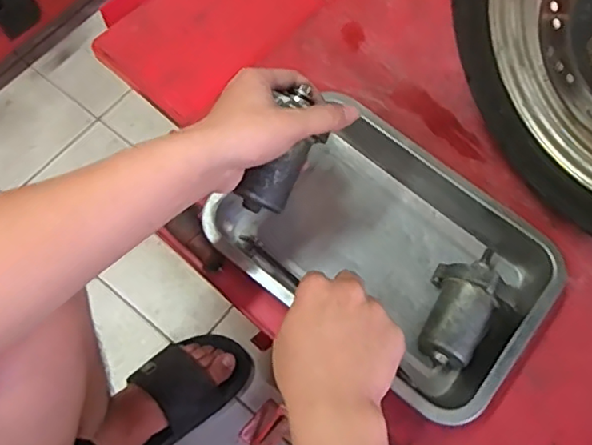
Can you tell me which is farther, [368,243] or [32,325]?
[368,243]

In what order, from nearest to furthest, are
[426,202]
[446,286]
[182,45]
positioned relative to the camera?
[446,286]
[426,202]
[182,45]

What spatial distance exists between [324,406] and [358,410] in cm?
2.1

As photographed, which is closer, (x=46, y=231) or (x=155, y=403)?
(x=46, y=231)

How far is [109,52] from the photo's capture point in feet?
2.276

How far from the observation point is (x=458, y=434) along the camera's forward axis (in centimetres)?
52.2

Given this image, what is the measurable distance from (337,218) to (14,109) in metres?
0.695

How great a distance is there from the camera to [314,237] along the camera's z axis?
58.8cm

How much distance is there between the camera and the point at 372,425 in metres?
0.355

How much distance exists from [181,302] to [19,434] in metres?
0.500

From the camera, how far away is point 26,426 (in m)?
0.390

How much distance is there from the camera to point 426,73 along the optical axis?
667 millimetres

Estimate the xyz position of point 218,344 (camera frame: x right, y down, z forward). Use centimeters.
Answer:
(-11.4, 17.9, 85.4)

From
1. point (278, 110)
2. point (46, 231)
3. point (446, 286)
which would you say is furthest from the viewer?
point (446, 286)

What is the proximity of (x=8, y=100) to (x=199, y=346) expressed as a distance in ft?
1.831

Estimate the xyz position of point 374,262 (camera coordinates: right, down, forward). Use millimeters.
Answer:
(79, 40, 584)

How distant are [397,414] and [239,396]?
1.162 feet

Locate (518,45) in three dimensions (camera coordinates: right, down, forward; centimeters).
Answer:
(21.0, -16.7, 54.9)

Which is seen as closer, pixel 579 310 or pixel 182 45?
pixel 579 310

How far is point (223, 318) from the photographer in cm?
88.5

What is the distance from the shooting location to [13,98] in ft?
3.308

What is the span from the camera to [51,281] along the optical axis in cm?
34.9

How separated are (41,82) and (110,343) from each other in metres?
0.484
